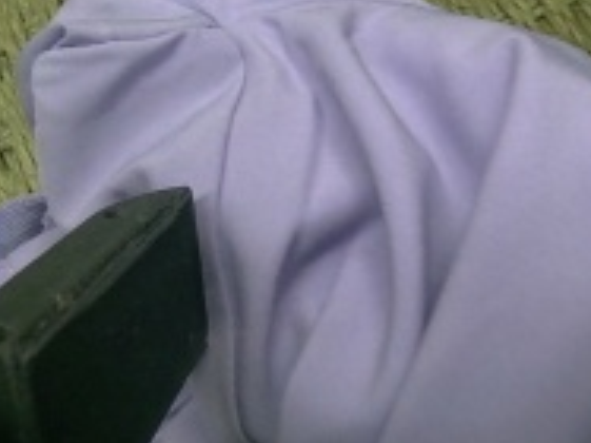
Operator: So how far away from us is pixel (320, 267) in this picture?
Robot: 3.4 in.
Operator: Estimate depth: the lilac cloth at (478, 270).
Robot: 3.0 in.
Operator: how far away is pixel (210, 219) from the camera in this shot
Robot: 3.7 in.
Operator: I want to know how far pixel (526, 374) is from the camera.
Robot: 2.9 in.
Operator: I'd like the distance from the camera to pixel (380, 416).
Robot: 3.0 in.
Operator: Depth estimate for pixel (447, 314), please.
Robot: 3.0 in.
